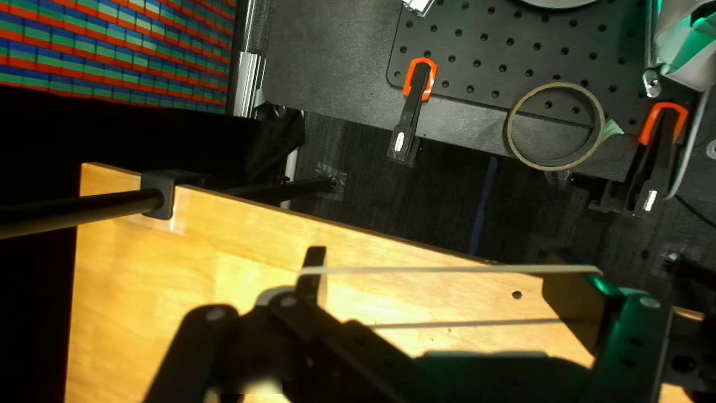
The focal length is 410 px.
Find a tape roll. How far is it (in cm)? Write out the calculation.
Pixel: (563, 163)
Edge pixels: (536, 88), (574, 165)
Span in the image = sqrt((574 - 536)^2 + (165 - 88)^2) = 86 px
Actual span ≈ 8.8 cm
Depth = focal length * actual span / span in the image = 410 * 8.8 / 86 = 42.0 cm
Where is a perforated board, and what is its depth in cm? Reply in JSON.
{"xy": [505, 46], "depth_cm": 42.4}
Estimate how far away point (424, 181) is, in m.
1.226
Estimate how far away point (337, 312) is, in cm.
46.3
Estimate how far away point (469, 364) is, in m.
0.093
